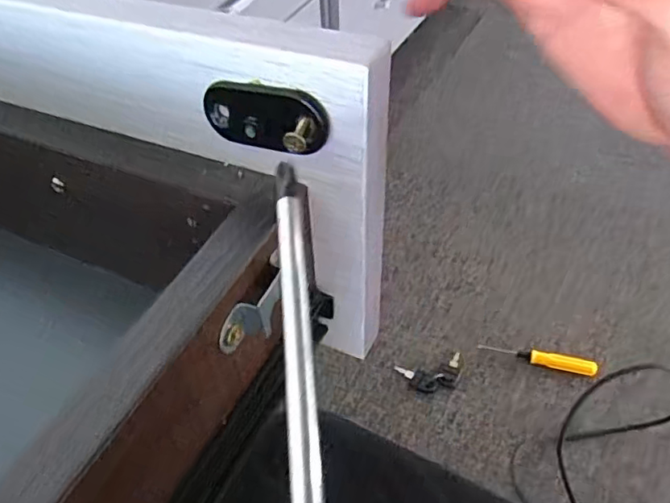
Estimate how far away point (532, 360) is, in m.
0.67
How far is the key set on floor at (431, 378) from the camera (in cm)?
67.7
